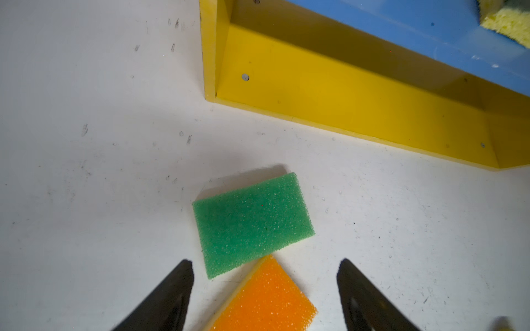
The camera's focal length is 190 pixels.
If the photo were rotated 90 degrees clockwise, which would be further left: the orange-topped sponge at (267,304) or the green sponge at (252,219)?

the orange-topped sponge

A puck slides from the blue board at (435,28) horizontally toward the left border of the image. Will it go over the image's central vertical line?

yes

